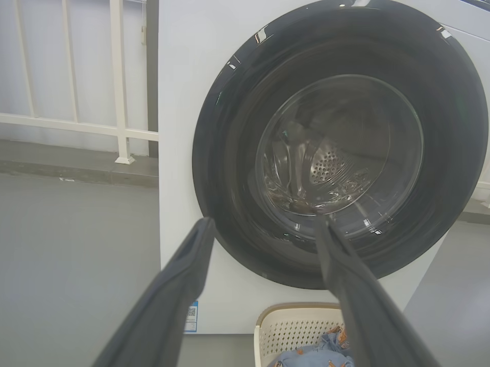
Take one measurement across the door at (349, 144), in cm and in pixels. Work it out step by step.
Real size ≈ 45.1 cm
Opposite edges: (192, 144), (486, 144)
Size in the image = 486 − 192 = 294 px
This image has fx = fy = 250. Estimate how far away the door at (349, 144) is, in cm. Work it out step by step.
Distance = focal length × real size ÷ size in the image = 250 × 45.1 ÷ 294 = 38.4 cm
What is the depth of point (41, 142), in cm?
114.9
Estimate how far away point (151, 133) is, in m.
1.10
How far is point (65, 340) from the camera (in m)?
0.51
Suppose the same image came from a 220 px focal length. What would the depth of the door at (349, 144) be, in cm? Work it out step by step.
Distance = focal length × real size ÷ size in the image = 220 × 45.1 ÷ 294 = 33.7 cm
